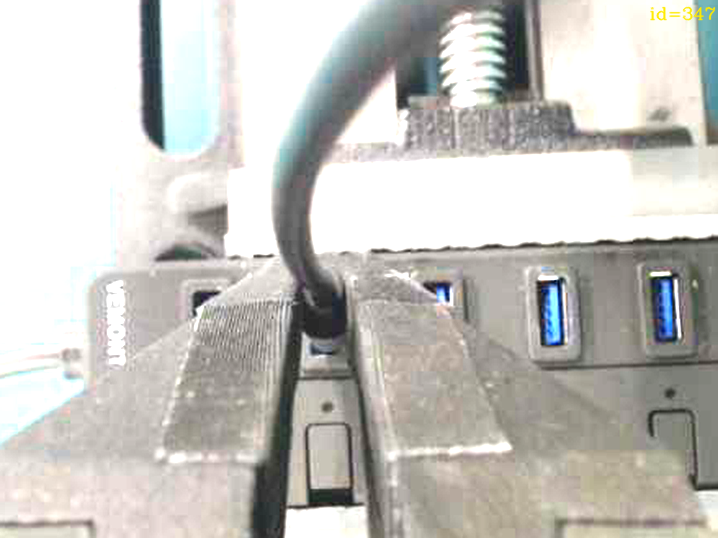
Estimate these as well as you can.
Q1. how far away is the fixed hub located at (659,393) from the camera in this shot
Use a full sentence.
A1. The camera is separated from the fixed hub located at (659,393) by 19.3 centimeters.

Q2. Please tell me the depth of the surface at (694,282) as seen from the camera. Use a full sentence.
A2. The surface at (694,282) has a depth from the camera of 19.7 centimeters.

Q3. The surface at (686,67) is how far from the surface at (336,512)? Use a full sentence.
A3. The surface at (686,67) lies at a distance from the surface at (336,512) of about 12.1 centimeters.

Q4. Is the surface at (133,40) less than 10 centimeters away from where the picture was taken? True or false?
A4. False

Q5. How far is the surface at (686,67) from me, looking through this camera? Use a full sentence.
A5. The camera is separated from the surface at (686,67) by 23.0 centimeters.

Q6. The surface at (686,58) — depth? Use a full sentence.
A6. The depth of the surface at (686,58) is 23.0 centimeters.

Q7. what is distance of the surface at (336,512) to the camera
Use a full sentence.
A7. The distance from the camera to the surface at (336,512) is 18.9 centimeters.

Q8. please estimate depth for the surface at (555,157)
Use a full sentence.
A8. The depth of the surface at (555,157) is 20.0 centimeters.

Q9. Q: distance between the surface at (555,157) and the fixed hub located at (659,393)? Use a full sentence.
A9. The distance of the surface at (555,157) from the fixed hub located at (659,393) is about 4.7 centimeters.

